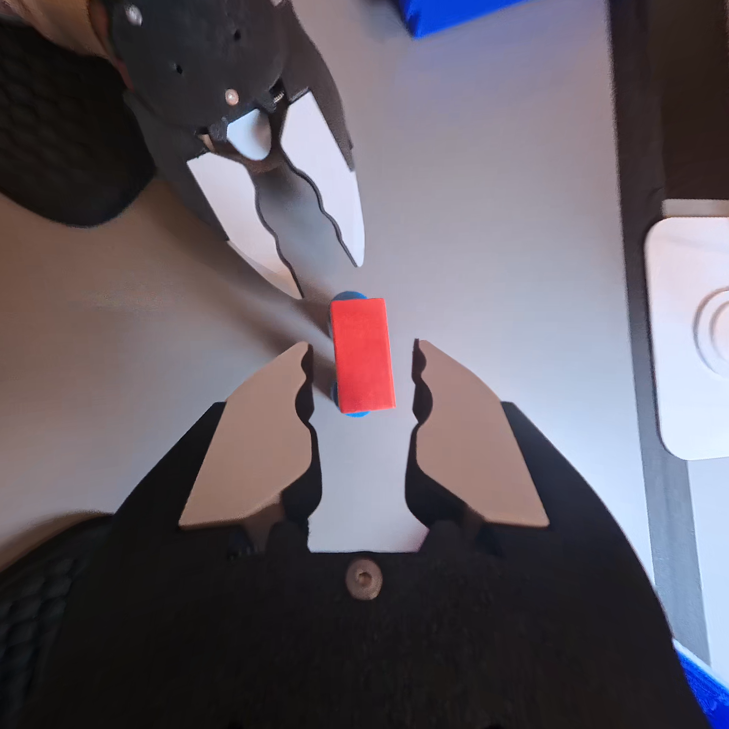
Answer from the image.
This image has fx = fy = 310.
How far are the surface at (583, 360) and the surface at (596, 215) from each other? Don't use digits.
one hundred thirty-six millimetres
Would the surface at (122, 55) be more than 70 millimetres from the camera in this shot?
yes
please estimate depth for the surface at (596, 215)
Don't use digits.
two hundred eighty-four millimetres
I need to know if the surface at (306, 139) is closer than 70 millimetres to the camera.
no
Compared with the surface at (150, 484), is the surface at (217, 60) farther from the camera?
yes
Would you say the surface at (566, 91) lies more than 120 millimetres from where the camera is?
yes
